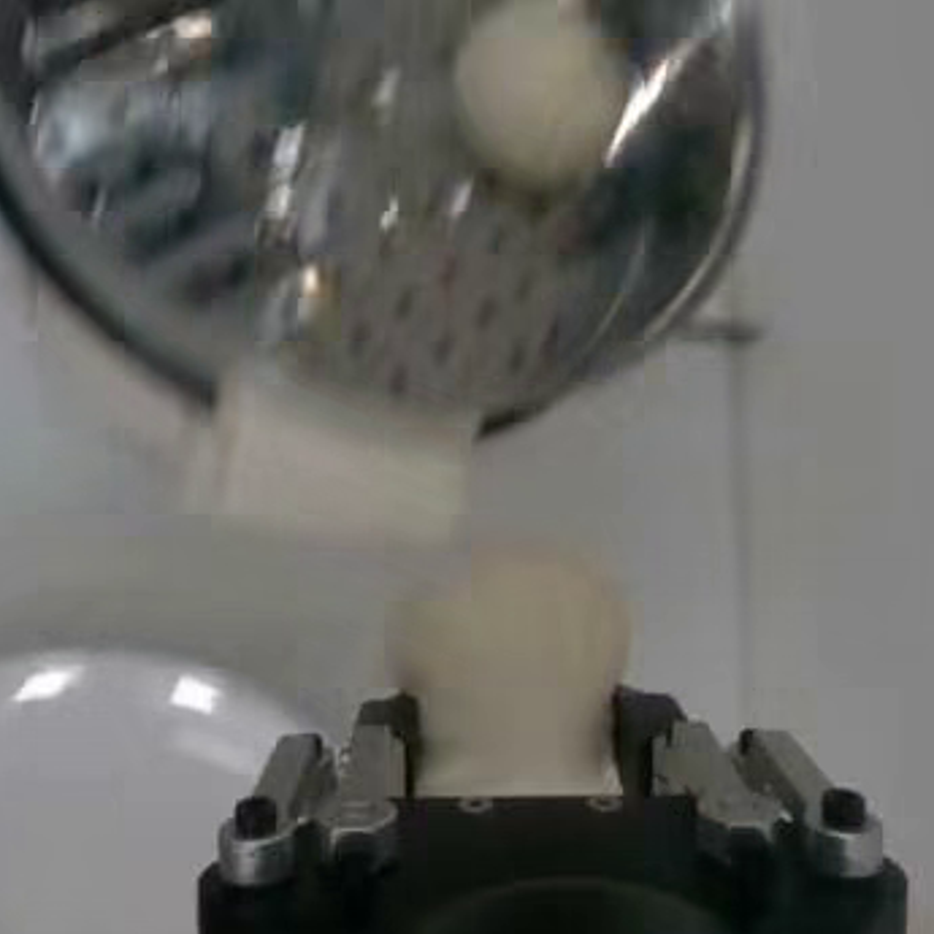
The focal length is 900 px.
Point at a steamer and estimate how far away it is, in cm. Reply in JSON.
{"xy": [350, 198], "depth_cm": 35.2}
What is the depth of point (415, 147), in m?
0.368
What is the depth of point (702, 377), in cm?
58.4
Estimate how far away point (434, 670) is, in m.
0.228
